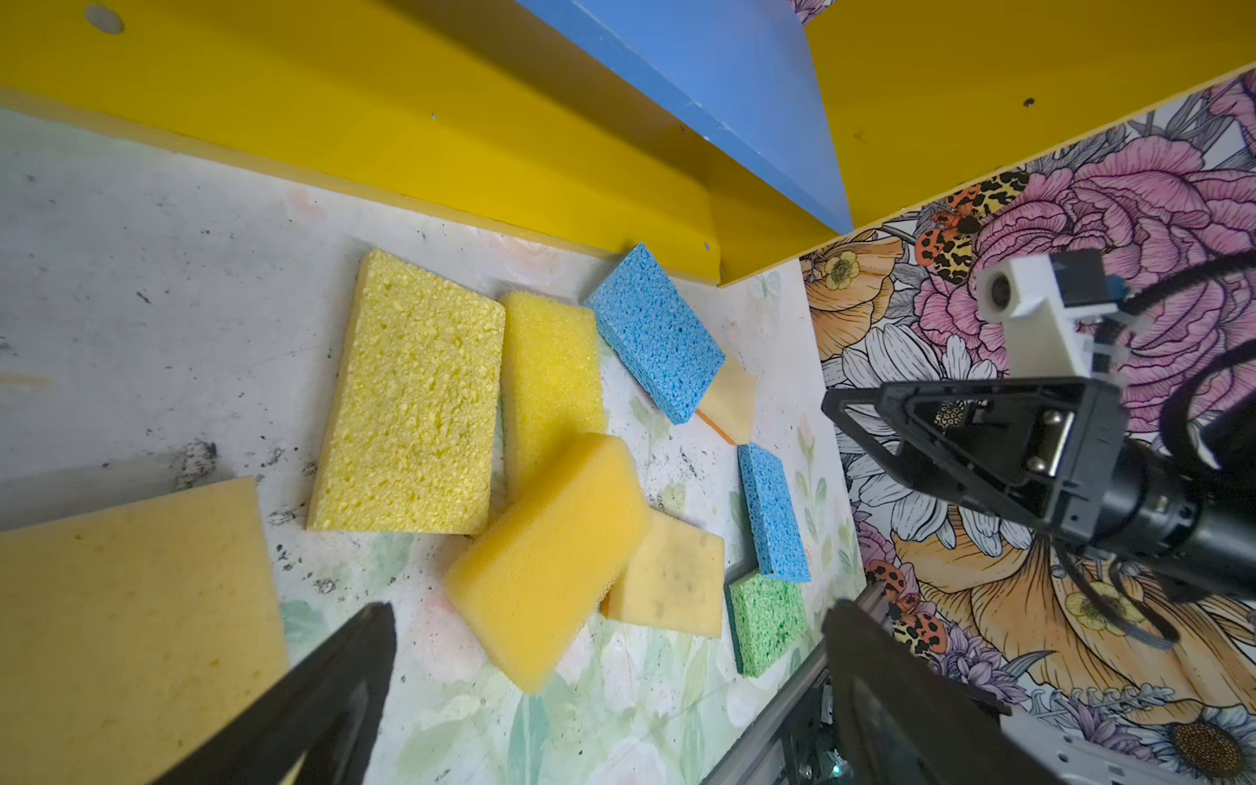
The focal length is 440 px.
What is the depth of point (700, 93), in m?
0.207
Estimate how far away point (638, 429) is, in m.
0.354
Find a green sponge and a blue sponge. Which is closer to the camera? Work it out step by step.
Green sponge: pixel (765, 603), depth ~ 40.2 cm
Blue sponge: pixel (651, 328), depth ~ 34.8 cm
Comparison: 34.8 < 40.2
Answer: blue sponge
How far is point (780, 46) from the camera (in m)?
0.344
